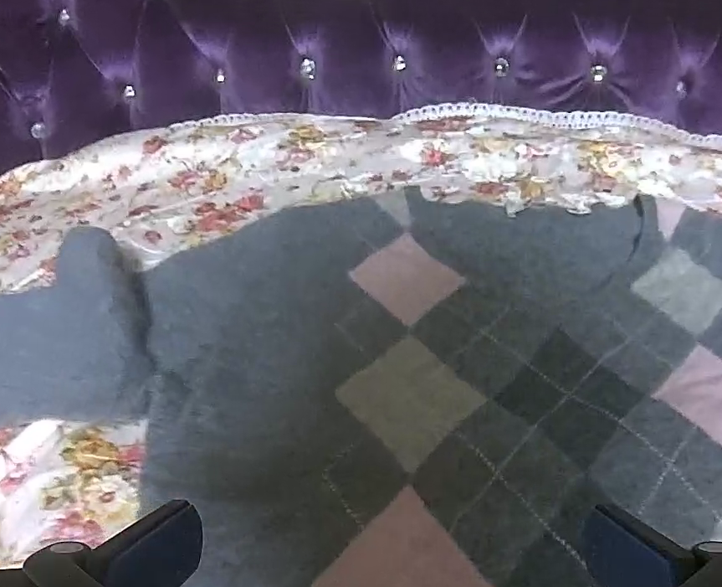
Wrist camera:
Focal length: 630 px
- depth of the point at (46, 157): 61.3cm
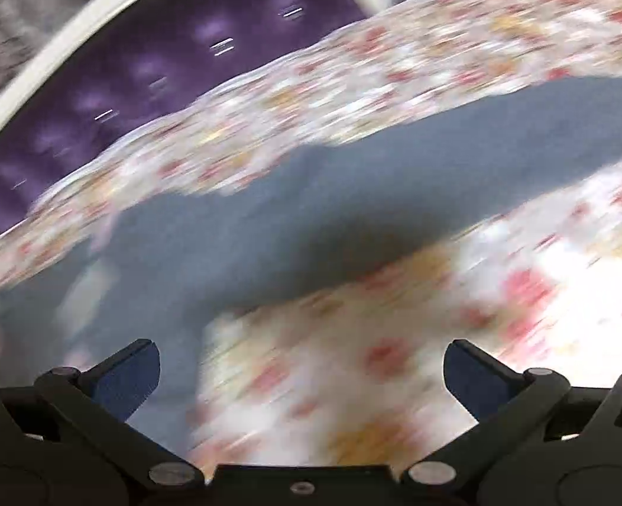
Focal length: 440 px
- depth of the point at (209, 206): 34.9cm
